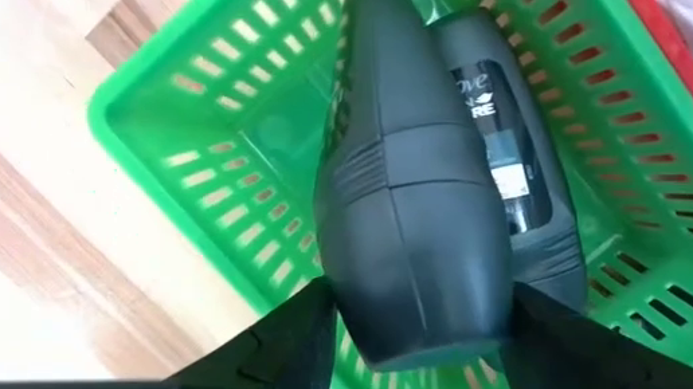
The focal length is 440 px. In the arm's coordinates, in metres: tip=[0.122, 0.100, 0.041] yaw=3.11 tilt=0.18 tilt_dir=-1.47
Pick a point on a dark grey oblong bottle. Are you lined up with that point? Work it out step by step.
Dark grey oblong bottle: pixel (408, 230)
Spot straight below the gripper: (416, 292)
Offset right in the image ≈ -0.004 m
Offset up in the image ≈ 0.020 m
Image right, in the arm's axes = (cos(yaw), sin(yaw)) = (cos(3.11), sin(3.11)) = (-1.000, 0.032)
Image up, in the arm's axes = (-sin(yaw), cos(yaw)) = (-0.032, -1.000)
Move = offset right × image right + offset up × image up = -0.004 × (-1.000, 0.032) + 0.020 × (-0.032, -1.000) = (0.003, -0.020) m
Goal = tip + move = (0.122, 0.100) + (0.003, -0.020) = (0.125, 0.080) m
Distance to move = √(0.003² + (-0.020)²) = 0.02022 m
Lined up (within 0.02 m)? 0.02022 ≥ 0.02, so no
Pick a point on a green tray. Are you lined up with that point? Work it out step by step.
Green tray: pixel (187, 124)
Spot straight below the gripper: (416, 292)
Offset right in the image ≈ -0.066 m
Offset up in the image ≈ 0.042 m
Image right, in the arm's axes = (cos(yaw), sin(yaw)) = (cos(3.11), sin(3.11)) = (-1.000, 0.032)
Image up, in the arm's axes = (-sin(yaw), cos(yaw)) = (-0.032, -1.000)
Move = offset right × image right + offset up × image up = -0.066 × (-1.000, 0.032) + 0.042 × (-0.032, -1.000) = (0.065, -0.044) m
Goal = tip + move = (0.122, 0.100) + (0.065, -0.044) = (0.187, 0.056) m
Distance to move = √(0.065² + (-0.044)²) = 0.078 m
Lined up (within 0.02 m)? 0.078 ≥ 0.02, so no
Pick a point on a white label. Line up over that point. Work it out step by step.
White label: pixel (502, 164)
Spot straight below the gripper: (416, 292)
Offset right in the image ≈ 0.024 m
Offset up in the image ≈ 0.031 m
Image right, in the arm's axes = (cos(yaw), sin(yaw)) = (cos(3.11), sin(3.11)) = (-1.000, 0.032)
Image up, in the arm's axes = (-sin(yaw), cos(yaw)) = (-0.032, -1.000)
Move = offset right × image right + offset up × image up = 0.024 × (-1.000, 0.032) + 0.031 × (-0.032, -1.000) = (-0.025, -0.030) m
Goal = tip + move = (0.122, 0.100) + (-0.025, -0.030) = (0.097, 0.070) m
Distance to move = √((-0.025)² + (-0.030)²) = 0.039 m
Lined up already (within 0.02 m)? 0.039 ≥ 0.02, so no
